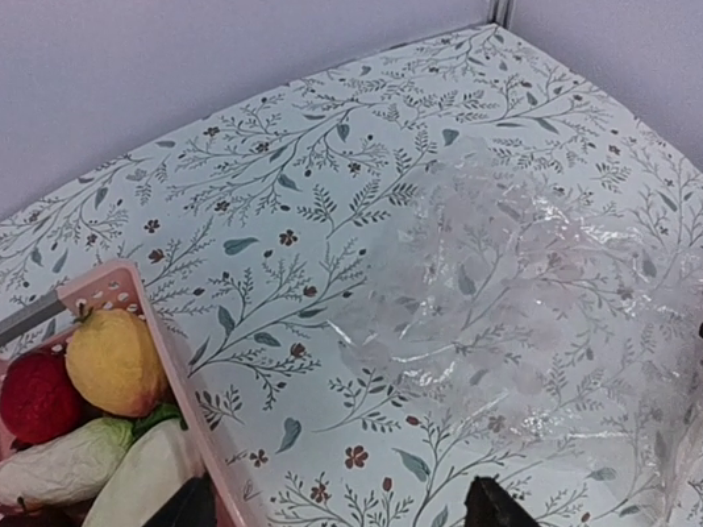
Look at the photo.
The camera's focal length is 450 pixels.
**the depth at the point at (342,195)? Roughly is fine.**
43 centimeters.

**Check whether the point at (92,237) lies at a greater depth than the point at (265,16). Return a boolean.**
False

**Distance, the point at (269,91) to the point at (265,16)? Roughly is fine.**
10 centimeters.

